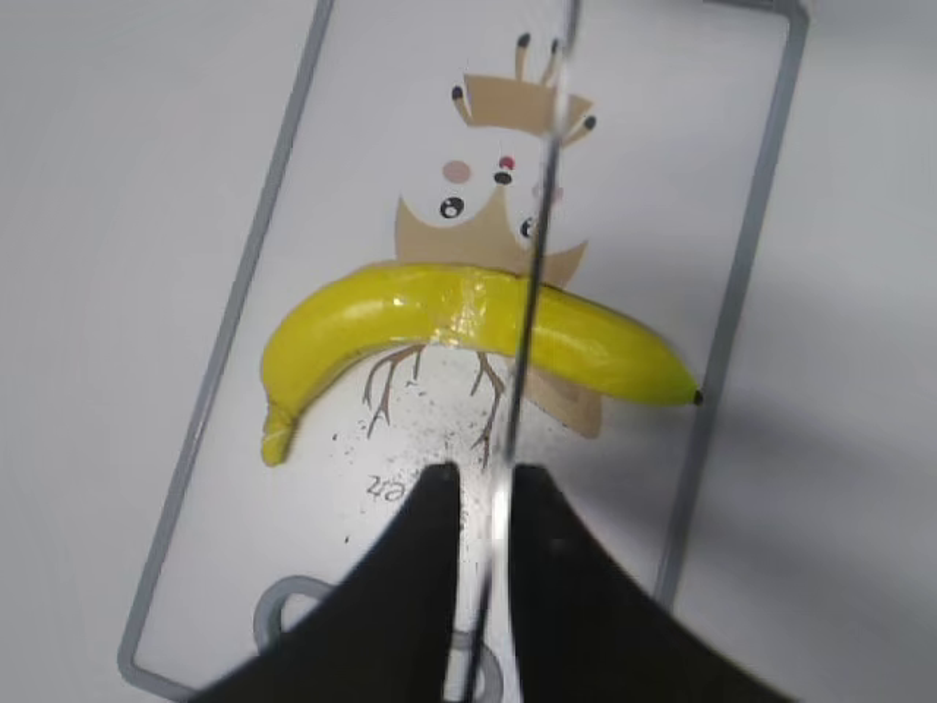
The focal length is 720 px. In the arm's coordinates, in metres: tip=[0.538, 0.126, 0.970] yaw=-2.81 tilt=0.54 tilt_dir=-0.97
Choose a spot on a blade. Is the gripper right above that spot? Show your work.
Blade: pixel (492, 564)
Where the gripper would land: (549, 479)
Gap right in the picture: about -0.024 m
Gap up in the picture: about -0.036 m
Picture right, in the arm's axes = (cos(yaw), sin(yaw)) = (cos(-2.81), sin(-2.81)) = (-0.946, -0.326)
Picture up, in the arm's axes = (-sin(yaw), cos(yaw)) = (0.326, -0.946)
Move = gap right * picture right + gap up * picture up = -0.024 * (-0.946, -0.326) + (-0.036) * (0.326, -0.946) = (0.011, 0.042) m
New position = tip + move = (0.538, 0.126) + (0.011, 0.042) = (0.549, 0.168) m
Distance to move = sqrt(0.011^2 + 0.042^2) = 0.043 m
Lined up (within 0.02 m)? 0.043 >= 0.02, so no
